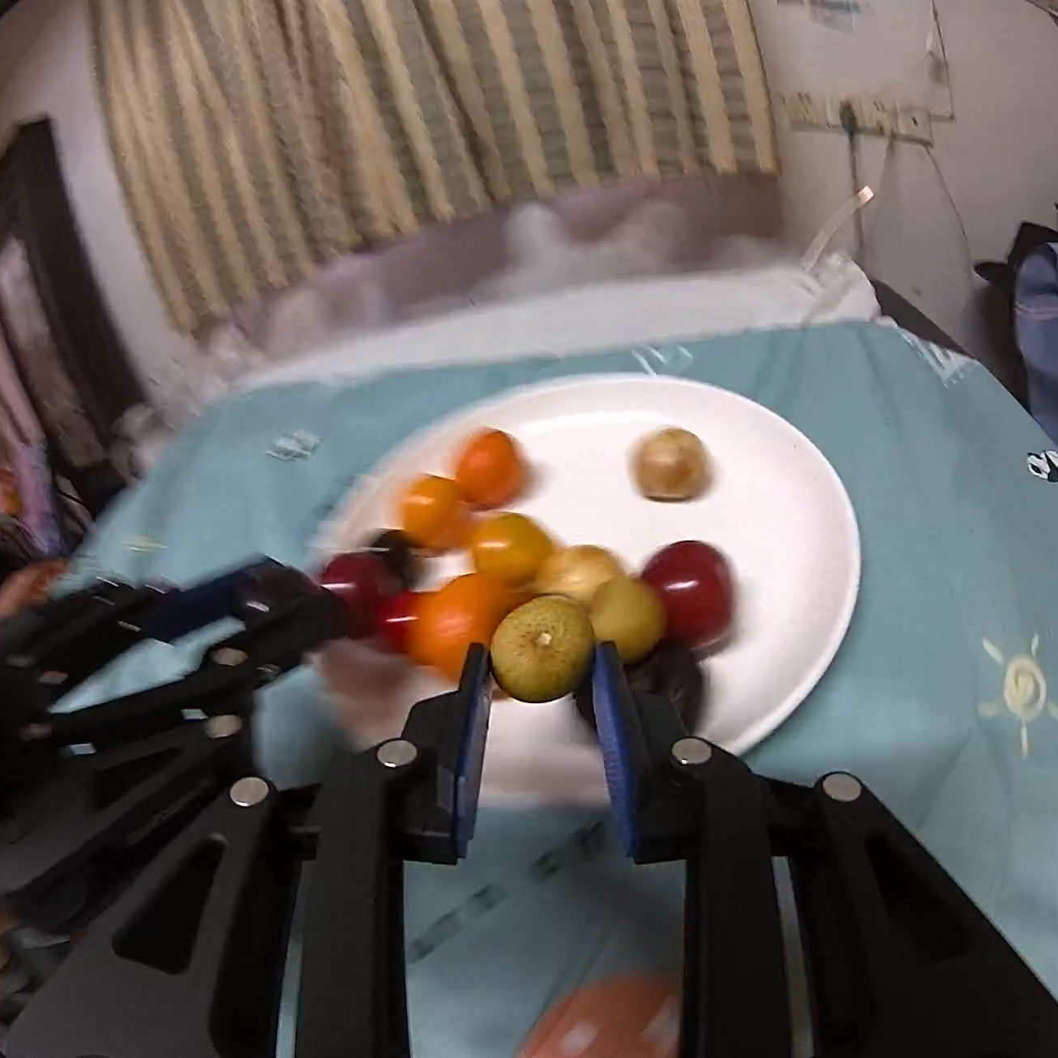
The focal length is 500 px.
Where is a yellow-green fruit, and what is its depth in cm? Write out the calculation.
Position in the image: (542, 648)
Edge pixels: (535, 598), (551, 701)
Span in the image = sqrt((551 - 535)^2 + (701 - 598)^2) = 104 px
Actual span ≈ 2.5 cm
Depth = focal length * actual span / span in the image = 500 * 2.5 / 104 = 12.0 cm
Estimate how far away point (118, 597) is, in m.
0.12
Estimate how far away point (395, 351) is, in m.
0.54
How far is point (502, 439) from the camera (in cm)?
26.8
